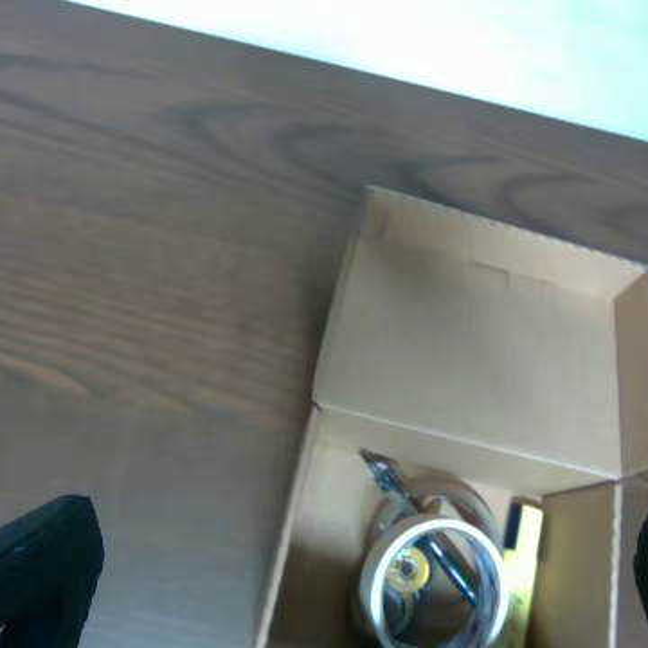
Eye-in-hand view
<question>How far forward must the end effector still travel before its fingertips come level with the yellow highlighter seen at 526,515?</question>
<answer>24.5 cm.</answer>
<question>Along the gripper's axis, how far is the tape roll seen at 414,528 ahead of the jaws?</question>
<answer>19.3 cm in the pointing direction.</answer>
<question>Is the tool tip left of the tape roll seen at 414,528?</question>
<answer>yes</answer>
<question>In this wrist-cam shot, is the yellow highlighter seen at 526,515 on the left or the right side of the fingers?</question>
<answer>For the yellow highlighter seen at 526,515, it's right.</answer>
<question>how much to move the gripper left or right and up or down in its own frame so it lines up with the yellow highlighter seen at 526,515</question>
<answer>Move the gripper 11.5 cm right and 23.5 cm down.</answer>
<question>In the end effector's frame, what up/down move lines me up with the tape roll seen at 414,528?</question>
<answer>The gripper's vertical error to the tape roll seen at 414,528, expressed in its own frame, is 19.4 cm down.</answer>
